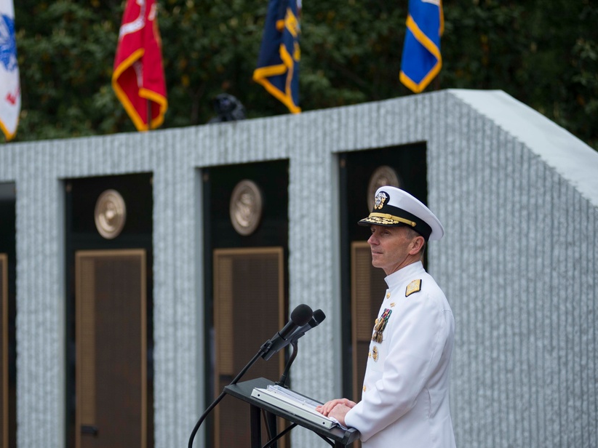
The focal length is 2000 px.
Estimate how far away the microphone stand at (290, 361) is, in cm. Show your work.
Edge pixels: (297, 339), (281, 386)
True span parallel to the image plane ~ 17.7 cm
Apparent span = sqrt((297 - 281)**2 + (386 - 339)**2) = 50 px
Depth = focal length * true span / apparent span = 2000 * 17.7 / 50 = 708.0 cm
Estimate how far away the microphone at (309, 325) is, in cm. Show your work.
Edge pixels: (290, 341), (323, 311)
True span parallel to the image plane ~ 15.7 cm
Apparent span = sqrt((323 - 290)**2 + (341 - 311)**2) = 45 px
Depth = focal length * true span / apparent span = 2000 * 15.7 / 45 = 697.8 cm
